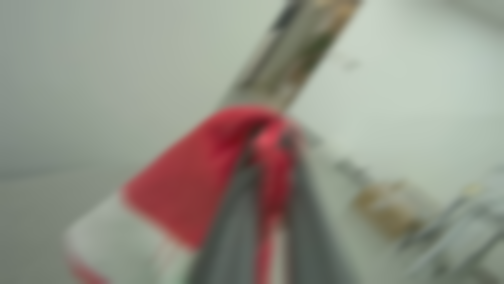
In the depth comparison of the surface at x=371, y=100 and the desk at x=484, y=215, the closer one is the desk at x=484, y=215.
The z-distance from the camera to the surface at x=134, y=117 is 0.92m.
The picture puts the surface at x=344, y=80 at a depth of 3.30m.
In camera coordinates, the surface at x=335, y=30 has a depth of 3.38m.
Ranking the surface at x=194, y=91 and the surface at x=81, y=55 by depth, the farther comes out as the surface at x=194, y=91.
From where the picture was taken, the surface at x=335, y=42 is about 3.32m away.
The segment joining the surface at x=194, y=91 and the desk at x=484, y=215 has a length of 1.91m.
